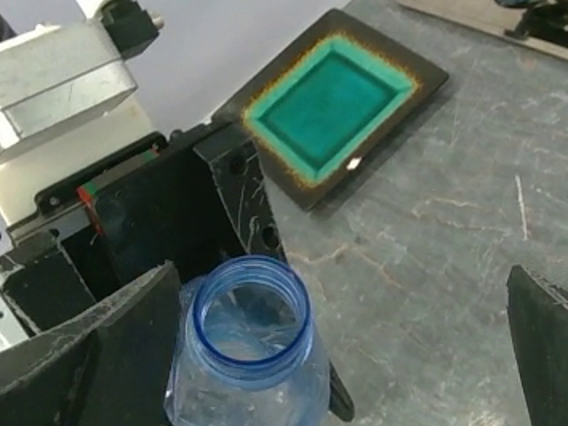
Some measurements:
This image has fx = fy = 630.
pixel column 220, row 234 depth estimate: 25.2 cm
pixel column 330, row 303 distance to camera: 58.5 cm
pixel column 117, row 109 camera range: 21.7 cm
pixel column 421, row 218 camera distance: 58.4 cm
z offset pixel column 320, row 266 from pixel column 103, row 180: 39.3 cm
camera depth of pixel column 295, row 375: 17.8 cm
